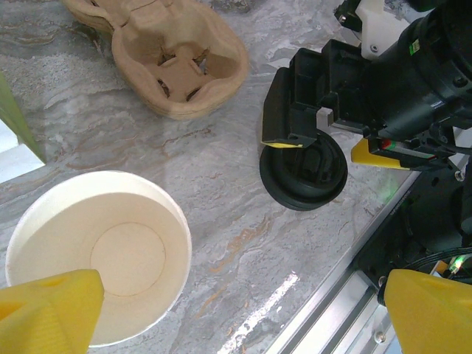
- How far ahead of the fingertips, along the gripper's axis, is the open paper cup at pixel (96, 254)? Answer in a sentence.
- Along the tool axis, the open paper cup at pixel (96, 254) sits beyond the tool tip by 12.1 centimeters.
- how far left-right is the open paper cup at pixel (96, 254) relative to the hand
Answer in a sentence.
- The side offset from the fingertips to the open paper cup at pixel (96, 254) works out to 12.3 centimeters left.
